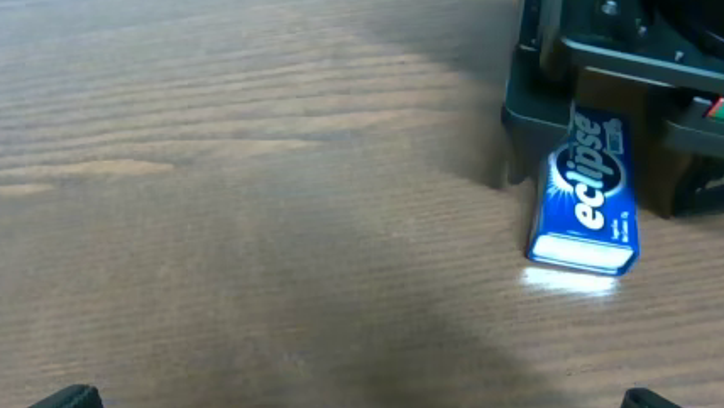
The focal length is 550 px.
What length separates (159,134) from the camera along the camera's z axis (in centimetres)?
29.8

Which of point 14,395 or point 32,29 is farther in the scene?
point 32,29

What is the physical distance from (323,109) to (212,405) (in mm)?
166

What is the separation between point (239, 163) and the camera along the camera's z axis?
28.1 centimetres

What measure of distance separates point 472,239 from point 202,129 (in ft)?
0.514

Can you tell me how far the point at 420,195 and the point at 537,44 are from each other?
0.327ft

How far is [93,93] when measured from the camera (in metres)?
0.324

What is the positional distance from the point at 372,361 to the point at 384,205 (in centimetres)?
7.7

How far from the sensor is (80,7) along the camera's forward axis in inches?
15.18

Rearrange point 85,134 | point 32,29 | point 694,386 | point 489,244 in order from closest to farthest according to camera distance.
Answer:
point 694,386 → point 489,244 → point 85,134 → point 32,29

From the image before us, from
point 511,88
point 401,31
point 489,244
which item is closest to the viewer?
point 511,88

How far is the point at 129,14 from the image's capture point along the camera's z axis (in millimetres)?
377

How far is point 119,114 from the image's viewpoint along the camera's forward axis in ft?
1.019

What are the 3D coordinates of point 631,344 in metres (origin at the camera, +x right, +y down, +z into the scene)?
(0.104, 0.054, 0.210)

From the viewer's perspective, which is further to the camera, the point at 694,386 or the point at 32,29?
the point at 32,29

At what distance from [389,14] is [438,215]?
16.5cm

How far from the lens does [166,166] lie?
0.282 meters

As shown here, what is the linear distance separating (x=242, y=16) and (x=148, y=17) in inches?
2.59

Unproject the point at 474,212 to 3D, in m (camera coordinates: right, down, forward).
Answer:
(0.051, 0.004, 0.253)

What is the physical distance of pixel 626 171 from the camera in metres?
0.231

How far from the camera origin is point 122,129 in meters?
0.303

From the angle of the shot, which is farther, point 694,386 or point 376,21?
point 376,21

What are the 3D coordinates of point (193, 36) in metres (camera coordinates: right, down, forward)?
(-0.108, -0.107, 0.355)
